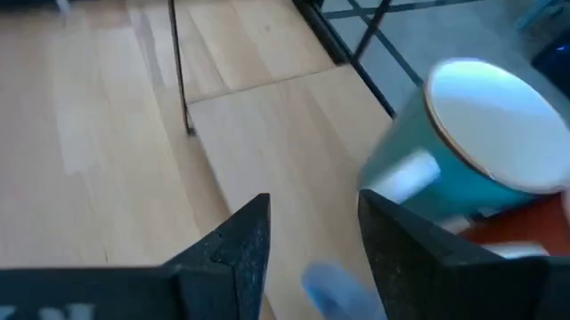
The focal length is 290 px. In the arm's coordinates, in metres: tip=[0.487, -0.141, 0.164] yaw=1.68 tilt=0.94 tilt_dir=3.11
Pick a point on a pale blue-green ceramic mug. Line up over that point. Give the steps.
Pale blue-green ceramic mug: pixel (469, 156)
Where the gripper would land: (261, 285)
Error right in the picture ~ 0.089 m
Error up in the picture ~ 0.039 m
Picture right, in the arm's axes = (cos(yaw), sin(yaw)) = (cos(1.68), sin(1.68)) = (-0.109, 0.994)
Picture up, in the arm's axes = (-sin(yaw), cos(yaw)) = (-0.994, -0.109)
Move = error right * picture right + error up * picture up = 0.089 * (-0.109, 0.994) + 0.039 * (-0.994, -0.109) = (-0.048, 0.084) m
Target = tip + move = (0.487, -0.141) + (-0.048, 0.084) = (0.439, -0.057) m
Length of the move = sqrt((-0.048)**2 + 0.084**2) = 0.097 m
Already lined up (within 0.02 m)? 0.097 >= 0.02, so no
